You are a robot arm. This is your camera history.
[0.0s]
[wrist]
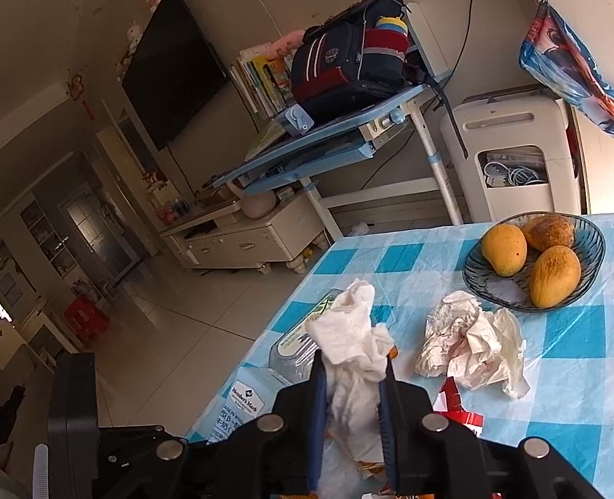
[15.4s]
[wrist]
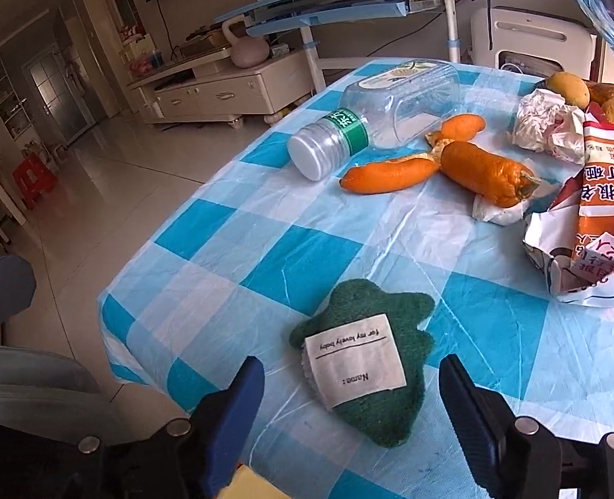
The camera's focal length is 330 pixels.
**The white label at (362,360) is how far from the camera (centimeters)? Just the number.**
11.3

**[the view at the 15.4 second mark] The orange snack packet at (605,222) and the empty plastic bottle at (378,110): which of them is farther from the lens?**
empty plastic bottle

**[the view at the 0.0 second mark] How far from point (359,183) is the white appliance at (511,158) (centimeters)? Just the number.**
73.8

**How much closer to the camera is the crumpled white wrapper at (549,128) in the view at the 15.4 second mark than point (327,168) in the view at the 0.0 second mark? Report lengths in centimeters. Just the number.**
66.9

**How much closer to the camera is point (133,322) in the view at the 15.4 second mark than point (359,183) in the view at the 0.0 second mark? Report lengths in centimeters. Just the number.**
121.9

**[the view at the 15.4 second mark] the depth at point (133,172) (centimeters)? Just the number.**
168.6

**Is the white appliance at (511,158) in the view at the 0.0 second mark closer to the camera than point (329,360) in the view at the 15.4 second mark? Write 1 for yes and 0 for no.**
0

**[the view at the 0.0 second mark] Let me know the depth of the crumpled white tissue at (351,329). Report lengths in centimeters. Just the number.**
11.3

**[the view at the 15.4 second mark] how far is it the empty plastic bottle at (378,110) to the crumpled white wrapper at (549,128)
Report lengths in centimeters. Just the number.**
13.7

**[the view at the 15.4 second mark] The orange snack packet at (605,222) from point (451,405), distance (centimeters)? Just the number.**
12.5

